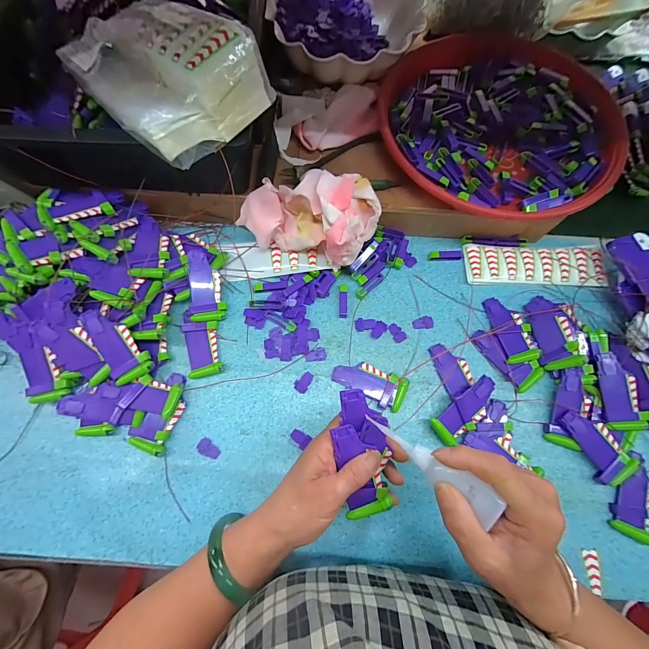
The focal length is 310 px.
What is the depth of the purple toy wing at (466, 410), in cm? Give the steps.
Opposite edges: (436, 435), (494, 384)
Actual size ≈ 9.2 cm
Size in the image = √((494 - 436)² + (435 - 384)²) = 77 px
Distance from the camera = focal length × actual size / size in the image = 310 × 9.2 / 77 = 37.0 cm
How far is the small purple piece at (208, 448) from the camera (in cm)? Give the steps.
Opposite edges: (198, 441), (219, 456)
Actual size ≈ 2.9 cm
Size in the image = √((219 - 198)² + (456 - 441)²) = 26 px
Distance from the camera = focal length × actual size / size in the image = 310 × 2.9 / 26 = 34.6 cm
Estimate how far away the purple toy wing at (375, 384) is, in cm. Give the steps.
Opposite edges: (333, 369), (404, 397)
Actual size ≈ 9.5 cm
Size in the image = √((404 - 333)² + (397 - 369)²) = 76 px
Distance from the camera = focal length × actual size / size in the image = 310 × 9.5 / 76 = 38.8 cm
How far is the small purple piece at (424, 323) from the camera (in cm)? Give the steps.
Opposite edges: (411, 323), (433, 322)
Actual size ≈ 2.9 cm
Size in the image = √((433 - 411)² + (323 - 322)²) = 22 px
Distance from the camera = focal length × actual size / size in the image = 310 × 2.9 / 22 = 40.9 cm
